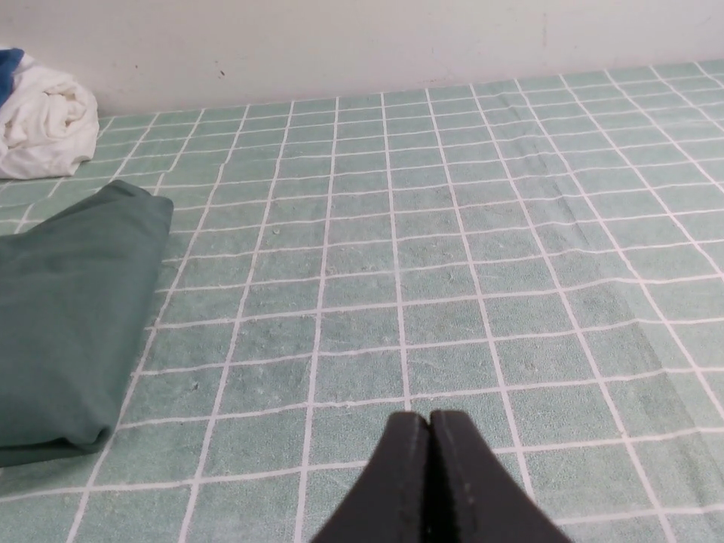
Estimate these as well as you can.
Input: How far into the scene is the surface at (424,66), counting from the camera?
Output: 30.0 in.
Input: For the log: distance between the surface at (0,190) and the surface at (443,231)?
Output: ~15.9 in
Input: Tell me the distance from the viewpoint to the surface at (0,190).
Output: I'd estimate 24.8 in.
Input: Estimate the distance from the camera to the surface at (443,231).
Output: It's 19.2 in away.
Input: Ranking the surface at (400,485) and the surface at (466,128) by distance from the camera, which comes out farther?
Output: The surface at (466,128) lies farther out.
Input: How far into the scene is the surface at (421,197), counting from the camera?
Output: Maybe 21.1 in.
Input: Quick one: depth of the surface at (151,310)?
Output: 17.2 in from the camera.
